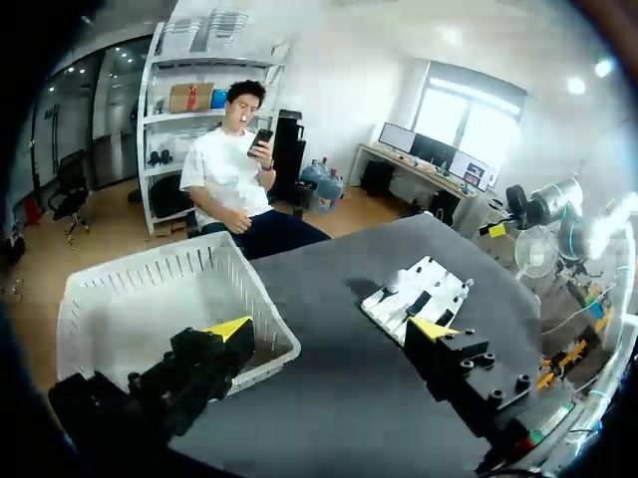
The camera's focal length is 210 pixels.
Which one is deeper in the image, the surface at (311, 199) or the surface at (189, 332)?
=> the surface at (311, 199)
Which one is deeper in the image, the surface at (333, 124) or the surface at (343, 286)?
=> the surface at (333, 124)
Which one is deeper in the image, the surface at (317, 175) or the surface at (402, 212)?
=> the surface at (402, 212)
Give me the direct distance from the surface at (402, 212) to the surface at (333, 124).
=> around 1.52m
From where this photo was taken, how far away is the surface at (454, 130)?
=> around 2.34m
